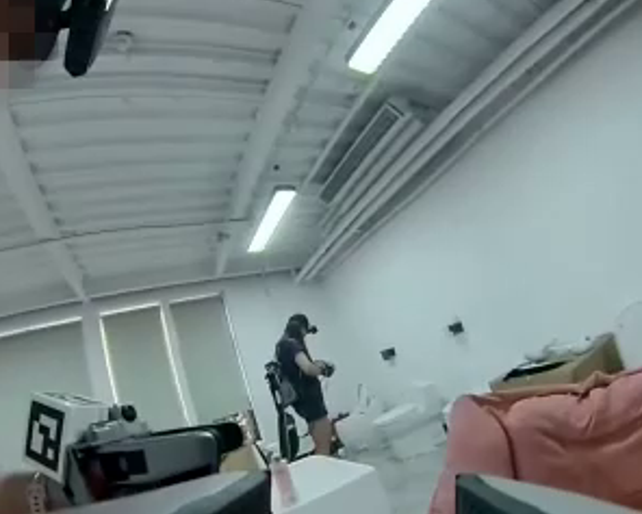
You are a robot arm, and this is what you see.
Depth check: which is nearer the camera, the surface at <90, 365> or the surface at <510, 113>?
The surface at <510, 113>

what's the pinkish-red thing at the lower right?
a draped piece of fabric

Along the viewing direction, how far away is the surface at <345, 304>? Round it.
Approx. 15 ft

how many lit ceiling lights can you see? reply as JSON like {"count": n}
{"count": 2}

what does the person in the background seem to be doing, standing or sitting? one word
standing

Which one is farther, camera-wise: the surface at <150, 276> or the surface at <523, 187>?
The surface at <150, 276>

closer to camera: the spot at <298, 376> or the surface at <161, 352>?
The spot at <298, 376>

